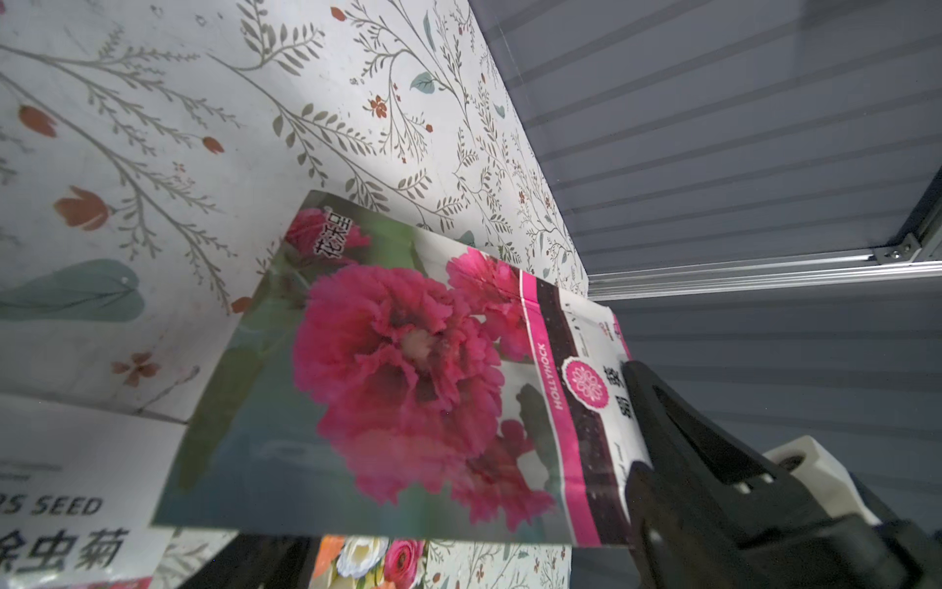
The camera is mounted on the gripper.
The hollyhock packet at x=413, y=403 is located 2.6 centimetres from the end effector's fingertips.
